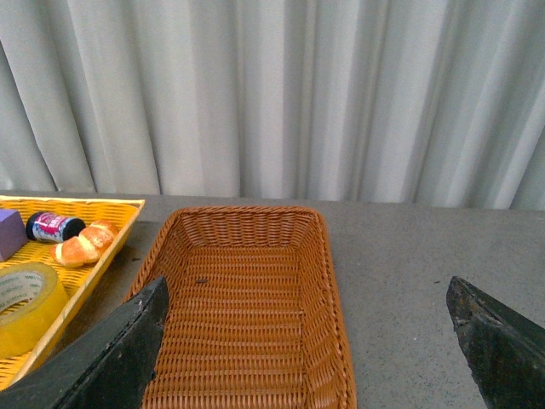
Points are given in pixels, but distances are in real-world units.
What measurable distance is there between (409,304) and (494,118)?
40.7cm

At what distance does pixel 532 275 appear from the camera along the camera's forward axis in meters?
0.521

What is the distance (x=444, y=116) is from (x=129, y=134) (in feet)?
2.012

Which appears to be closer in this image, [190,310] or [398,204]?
[190,310]

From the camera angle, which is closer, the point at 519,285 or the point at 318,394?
the point at 318,394

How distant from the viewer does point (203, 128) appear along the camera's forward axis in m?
0.645

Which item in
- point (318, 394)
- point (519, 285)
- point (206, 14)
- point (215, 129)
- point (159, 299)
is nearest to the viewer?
point (159, 299)

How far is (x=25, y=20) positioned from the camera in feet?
1.818

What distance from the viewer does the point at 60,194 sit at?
733 mm

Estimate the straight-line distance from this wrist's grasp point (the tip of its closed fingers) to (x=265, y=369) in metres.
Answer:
0.307

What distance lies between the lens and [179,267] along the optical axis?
0.496 meters

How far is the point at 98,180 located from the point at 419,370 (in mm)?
703

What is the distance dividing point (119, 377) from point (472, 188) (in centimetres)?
78.0

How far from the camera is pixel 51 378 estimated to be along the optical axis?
0.060 meters

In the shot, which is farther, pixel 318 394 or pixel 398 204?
pixel 398 204

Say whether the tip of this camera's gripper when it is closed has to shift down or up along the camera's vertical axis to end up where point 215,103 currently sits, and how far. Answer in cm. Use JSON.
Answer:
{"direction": "up", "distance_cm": 21.7}

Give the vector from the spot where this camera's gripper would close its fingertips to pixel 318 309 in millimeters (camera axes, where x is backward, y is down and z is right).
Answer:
(-301, 97, 46)

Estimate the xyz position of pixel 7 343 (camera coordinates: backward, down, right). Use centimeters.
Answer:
(-37.2, 15.0, -29.4)

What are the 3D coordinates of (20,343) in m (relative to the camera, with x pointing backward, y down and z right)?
(-0.378, 0.152, -0.285)

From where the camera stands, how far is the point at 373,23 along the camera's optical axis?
0.574m

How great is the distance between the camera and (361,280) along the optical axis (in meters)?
0.506

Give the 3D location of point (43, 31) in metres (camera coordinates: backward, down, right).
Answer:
(-0.578, -0.306, -0.394)

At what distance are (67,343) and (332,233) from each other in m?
0.433

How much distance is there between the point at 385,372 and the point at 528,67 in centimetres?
57.4

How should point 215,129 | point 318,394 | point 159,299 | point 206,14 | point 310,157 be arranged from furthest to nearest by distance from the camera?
point 310,157 > point 215,129 > point 206,14 > point 318,394 > point 159,299

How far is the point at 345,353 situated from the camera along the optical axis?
32.6 centimetres

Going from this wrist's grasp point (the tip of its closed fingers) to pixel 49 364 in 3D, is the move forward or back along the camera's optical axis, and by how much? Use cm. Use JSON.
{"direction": "back", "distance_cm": 3.6}
